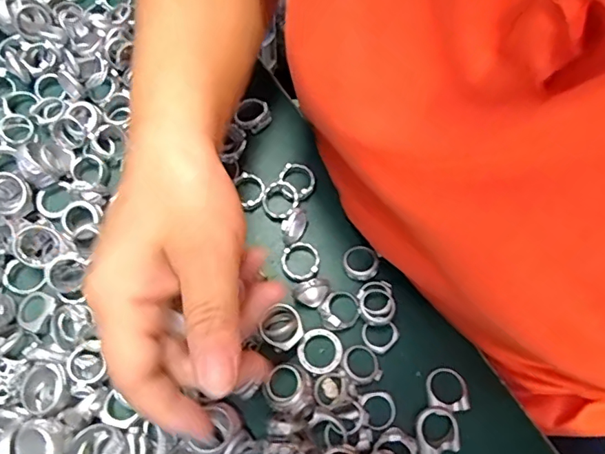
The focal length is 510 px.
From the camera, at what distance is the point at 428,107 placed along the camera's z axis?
0.194 metres

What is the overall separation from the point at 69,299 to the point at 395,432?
202 millimetres

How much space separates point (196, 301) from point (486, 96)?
13.0cm

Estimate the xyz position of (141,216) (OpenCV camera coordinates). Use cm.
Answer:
(-6.3, -0.4, 19.7)

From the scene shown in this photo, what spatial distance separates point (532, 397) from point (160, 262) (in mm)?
278

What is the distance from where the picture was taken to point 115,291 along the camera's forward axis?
19.1 cm

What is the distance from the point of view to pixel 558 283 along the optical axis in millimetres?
172

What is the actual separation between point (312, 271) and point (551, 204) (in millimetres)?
162

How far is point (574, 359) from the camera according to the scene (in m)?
0.181

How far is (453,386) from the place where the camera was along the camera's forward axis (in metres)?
0.286

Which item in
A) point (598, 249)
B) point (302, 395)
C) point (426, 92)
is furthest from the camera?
point (302, 395)

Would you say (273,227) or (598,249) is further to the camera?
(273,227)

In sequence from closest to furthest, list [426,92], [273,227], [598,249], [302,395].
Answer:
[598,249] < [426,92] < [302,395] < [273,227]

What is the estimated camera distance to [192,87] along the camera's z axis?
22.6cm

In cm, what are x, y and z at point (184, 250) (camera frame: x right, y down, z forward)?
(-4.6, 0.9, 19.5)

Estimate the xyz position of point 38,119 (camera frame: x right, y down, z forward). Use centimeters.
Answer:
(-17.4, -7.1, 33.2)

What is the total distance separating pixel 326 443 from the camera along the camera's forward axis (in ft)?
0.909

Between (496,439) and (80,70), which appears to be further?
(80,70)

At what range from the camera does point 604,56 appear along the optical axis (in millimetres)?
142

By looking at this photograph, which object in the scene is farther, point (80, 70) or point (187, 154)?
point (80, 70)

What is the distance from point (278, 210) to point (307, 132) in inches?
2.44

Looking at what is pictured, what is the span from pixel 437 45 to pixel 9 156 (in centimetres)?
29.0

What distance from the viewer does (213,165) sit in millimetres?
212
